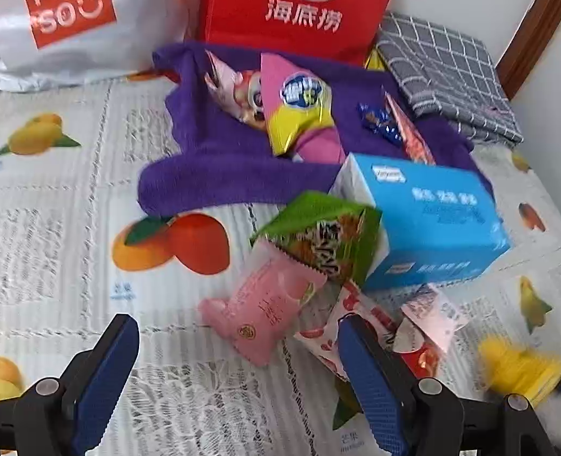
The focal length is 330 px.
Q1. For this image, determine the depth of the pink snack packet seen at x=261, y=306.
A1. 19.2 cm

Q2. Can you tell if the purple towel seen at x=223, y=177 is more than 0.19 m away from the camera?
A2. yes

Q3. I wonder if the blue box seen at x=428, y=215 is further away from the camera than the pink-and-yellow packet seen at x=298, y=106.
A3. no

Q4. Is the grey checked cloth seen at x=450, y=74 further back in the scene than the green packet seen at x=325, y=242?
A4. yes

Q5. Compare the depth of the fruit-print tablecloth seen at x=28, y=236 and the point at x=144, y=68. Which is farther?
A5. the point at x=144, y=68

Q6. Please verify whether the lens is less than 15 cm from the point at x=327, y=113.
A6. no

